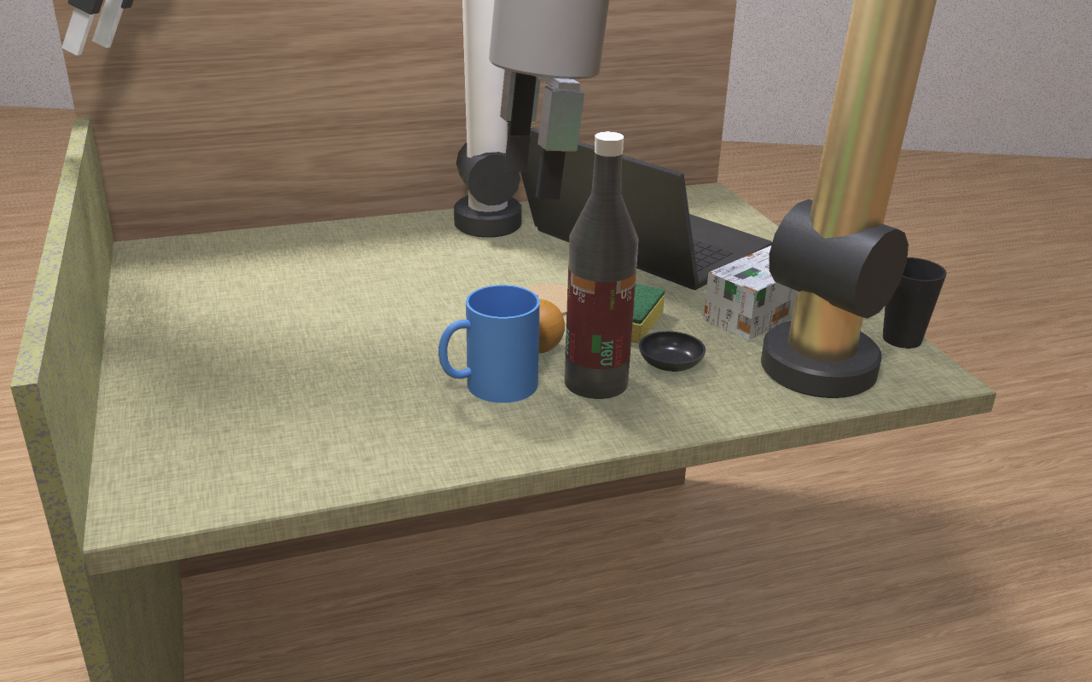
<question>Less than 2 m between the lens and the mug seen at (x=498, y=343)? (yes/no)</question>
<answer>yes</answer>
<question>Depth of the bowl seen at (x=671, y=350) from the viewer? (in m)</question>
<answer>1.29 m</answer>
<question>The mug seen at (x=498, y=343) is how far from the bottle seen at (x=601, y=282)? (in m)</question>
<answer>0.13 m</answer>
